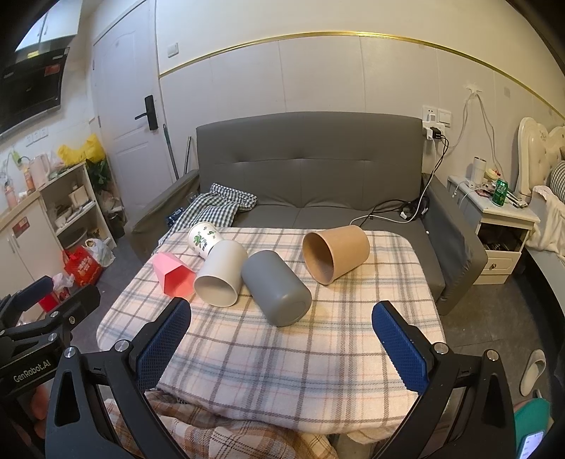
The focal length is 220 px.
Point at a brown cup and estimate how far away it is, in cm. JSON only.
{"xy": [332, 252], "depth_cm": 30.6}
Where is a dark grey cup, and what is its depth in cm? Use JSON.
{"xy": [281, 295], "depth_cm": 26.5}
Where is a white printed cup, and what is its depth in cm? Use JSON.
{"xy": [204, 236], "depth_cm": 39.7}
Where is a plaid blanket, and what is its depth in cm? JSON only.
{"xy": [322, 373], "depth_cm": 22.5}
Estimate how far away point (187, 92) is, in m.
0.99
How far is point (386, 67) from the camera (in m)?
0.70
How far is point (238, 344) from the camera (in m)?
0.27
